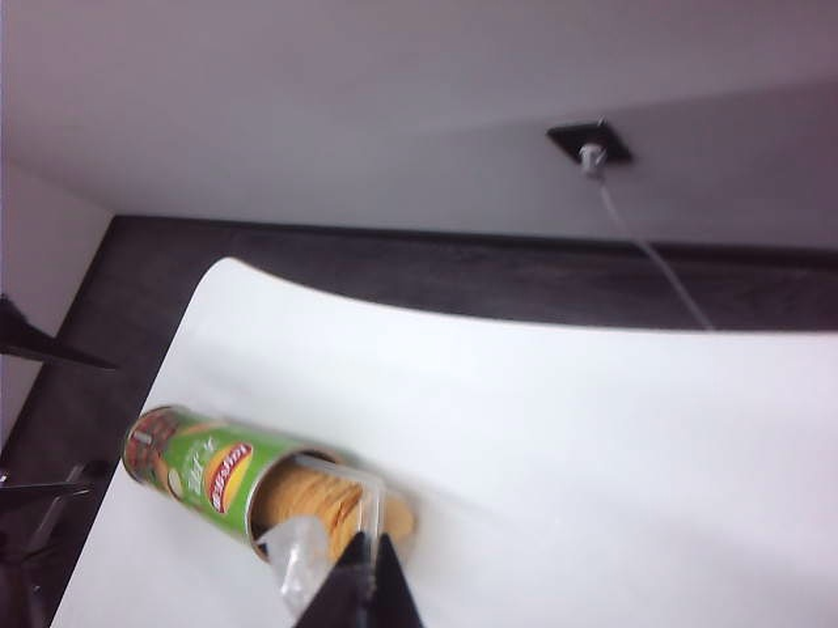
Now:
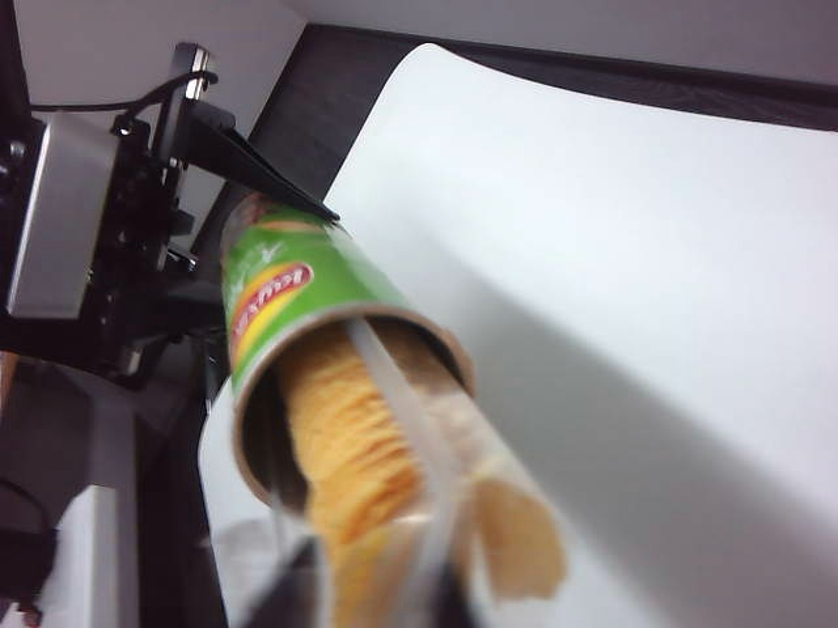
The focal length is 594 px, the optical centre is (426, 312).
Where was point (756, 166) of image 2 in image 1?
[457, 345]
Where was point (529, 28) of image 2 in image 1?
[327, 209]
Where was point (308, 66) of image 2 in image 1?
[119, 255]
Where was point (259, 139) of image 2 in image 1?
[72, 329]
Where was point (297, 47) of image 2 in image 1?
[106, 239]
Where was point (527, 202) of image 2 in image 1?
[321, 384]
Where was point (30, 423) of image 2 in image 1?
out of view
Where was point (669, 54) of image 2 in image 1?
[442, 222]
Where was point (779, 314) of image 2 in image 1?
[484, 445]
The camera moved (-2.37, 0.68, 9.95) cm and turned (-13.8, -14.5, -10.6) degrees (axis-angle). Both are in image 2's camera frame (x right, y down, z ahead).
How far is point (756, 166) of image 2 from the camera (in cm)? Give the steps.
Match in image 1: (457, 345)
Lens distortion: small
Without the rotation = (457, 345) rotated by (13.8, 14.5, 10.6) degrees = (621, 219)
Disparity in x = 621 - 756 = -135 px
Pixels from centre = 621 - 426 = 195 px
Depth = (focal length * move right - pixels from centre * move ahead) / disparity = (594 * (-2.37) - 195 * 9.95) / (-135) = (-1407.78 - 1940.25) / (-135) = -3348.03 / (-135) = 24.8 cm
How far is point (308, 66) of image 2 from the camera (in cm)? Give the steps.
Match in image 1: (119, 255)
Lens distortion: small
Without the rotation = (119, 255) rotated by (13.8, 14.5, 10.6) degrees = (306, 75)
Disparity in y = 75 - 66 = 9 px, too small to triangulate
Depth: about 329.1 cm
